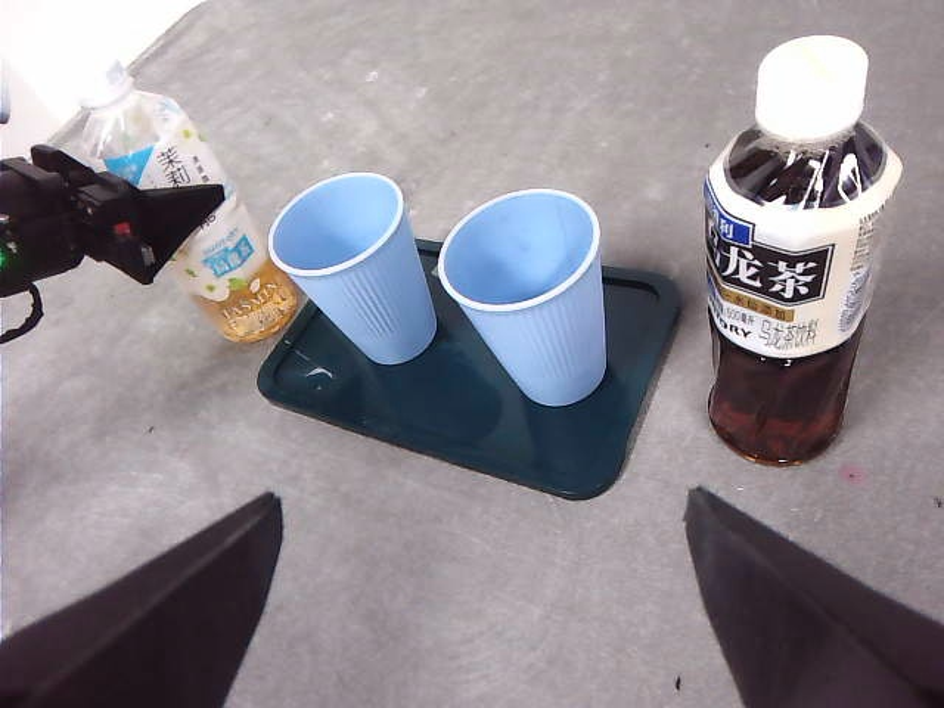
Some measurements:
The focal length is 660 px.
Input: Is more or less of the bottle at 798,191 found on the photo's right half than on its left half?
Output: More
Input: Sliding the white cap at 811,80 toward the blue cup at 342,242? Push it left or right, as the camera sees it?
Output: Left
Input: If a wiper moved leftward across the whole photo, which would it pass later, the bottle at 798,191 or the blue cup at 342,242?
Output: The blue cup
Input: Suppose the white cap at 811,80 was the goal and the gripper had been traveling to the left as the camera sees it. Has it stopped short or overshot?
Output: Overshot
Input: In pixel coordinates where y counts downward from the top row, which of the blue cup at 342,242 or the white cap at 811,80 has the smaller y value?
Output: The white cap
